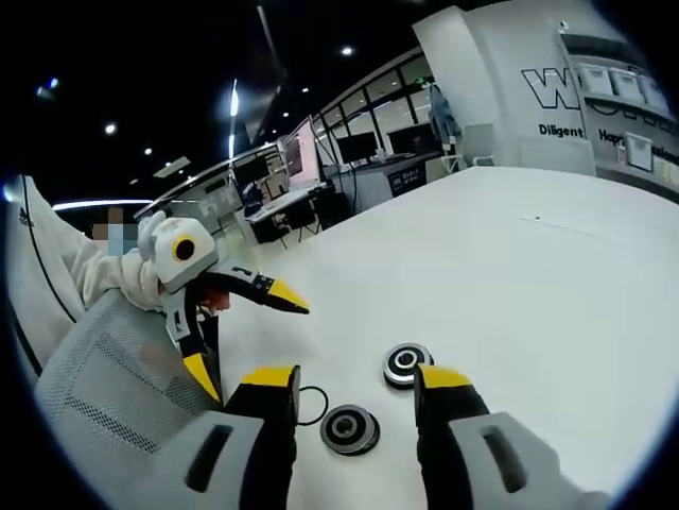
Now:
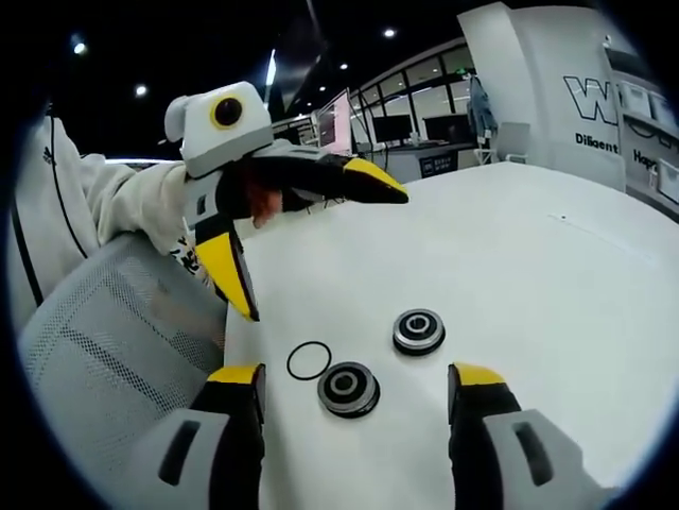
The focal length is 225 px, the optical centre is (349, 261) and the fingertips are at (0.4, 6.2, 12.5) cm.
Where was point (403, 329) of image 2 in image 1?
[393, 366]
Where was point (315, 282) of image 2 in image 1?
[302, 323]
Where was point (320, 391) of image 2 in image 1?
[323, 435]
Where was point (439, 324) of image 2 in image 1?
[426, 355]
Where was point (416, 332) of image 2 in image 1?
[405, 367]
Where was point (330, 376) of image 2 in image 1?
[330, 420]
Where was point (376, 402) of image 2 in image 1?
[376, 439]
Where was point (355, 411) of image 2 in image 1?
[358, 450]
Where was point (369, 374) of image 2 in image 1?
[367, 415]
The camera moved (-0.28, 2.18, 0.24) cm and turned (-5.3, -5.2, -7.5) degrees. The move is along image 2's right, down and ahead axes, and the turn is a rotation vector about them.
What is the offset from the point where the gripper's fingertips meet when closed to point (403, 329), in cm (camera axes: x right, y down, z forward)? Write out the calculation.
Match in image 1: (393, 366)
Lens distortion: too large to triangulate
Estimated depth ≈ 17.1 cm
Right of the camera ≈ 4.3 cm
Down from the camera ≈ 5.5 cm
Offset = (right, down, depth) - fingertips = (4.3, 5.5, 17.1) - (0.4, 6.2, 12.5) = (3.9, -0.7, 4.6) cm
Between the fingers? no
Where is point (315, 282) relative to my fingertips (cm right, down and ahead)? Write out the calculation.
Match in image 1: (302, 323)
Lens distortion: too large to triangulate
Estimated depth ≈ 30.0 cm
Right of the camera = (x - centre x) * depth / focal length = (315 - 349) * 30.0 / 225 = -4.5 cm
Down from the camera = (y - centre y) * depth / focal length = (282 - 261) * 30.0 / 225 = 2.8 cm
Offset = (right, down, depth) - fingertips = (-4.5, 2.8, 30.0) - (0.4, 6.2, 12.5) = (-4.9, -3.4, 17.5) cm
Between the fingers? no
